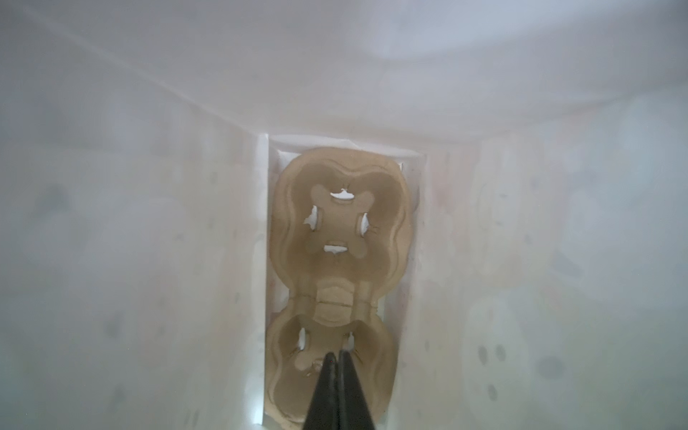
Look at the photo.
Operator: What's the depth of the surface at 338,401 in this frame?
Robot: Maybe 6.8 centimetres.
